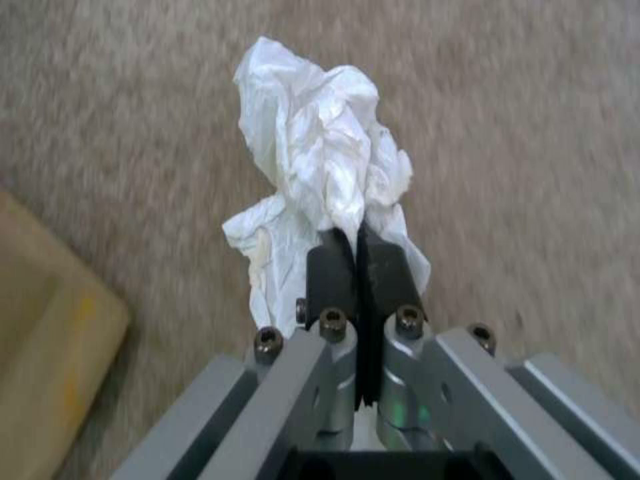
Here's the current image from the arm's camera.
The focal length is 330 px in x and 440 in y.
Work out how far pixel (295, 269) is from the camera's viewpoint. (in inches) ~5.2 in.
How far away does pixel (290, 263) sit from the point where this was shot (inches)? ~5.3 in.
